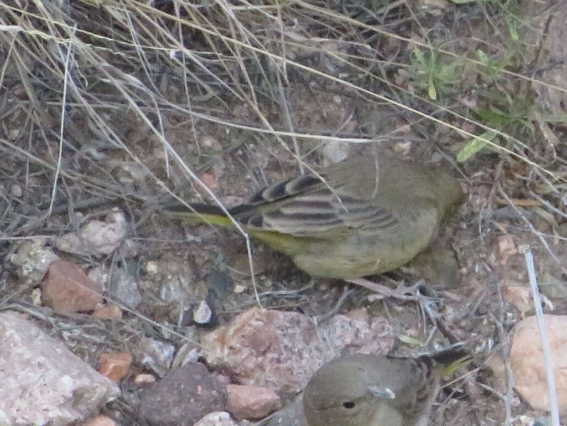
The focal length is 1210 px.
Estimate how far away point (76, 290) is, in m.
4.098
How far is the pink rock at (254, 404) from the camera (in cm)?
400.0
